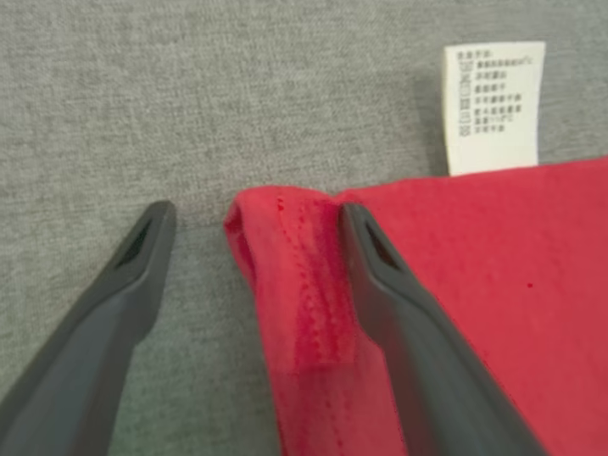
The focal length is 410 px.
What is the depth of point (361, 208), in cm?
9.8
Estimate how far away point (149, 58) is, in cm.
10.3
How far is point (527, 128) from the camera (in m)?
0.11
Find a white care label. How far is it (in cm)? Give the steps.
Location: (493, 109)
Opposite edges: (492, 42), (497, 168)
Span in pixels = sqrt((497 - 492)**2 + (168 - 42)**2) = 126 px
Actual span ~ 3.4 cm
Depth = focal length * actual span / span in pixels = 410 * 3.4 / 126 = 11.1 cm
